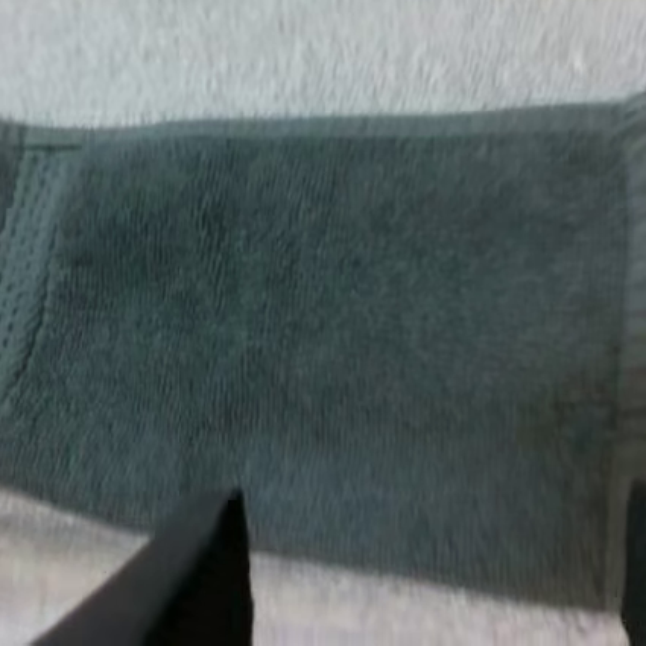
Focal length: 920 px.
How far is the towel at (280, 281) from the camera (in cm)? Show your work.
Physical size ≈ 14.7 cm
Opposite edges: (280, 120), (280, 552)
Size in the image = 552 - 120 = 432 px
Distance = focal length * physical size / size in the image = 920 * 14.7 / 432 = 31.3 cm
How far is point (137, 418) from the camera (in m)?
0.328
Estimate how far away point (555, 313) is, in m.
0.287
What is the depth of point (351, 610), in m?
0.309
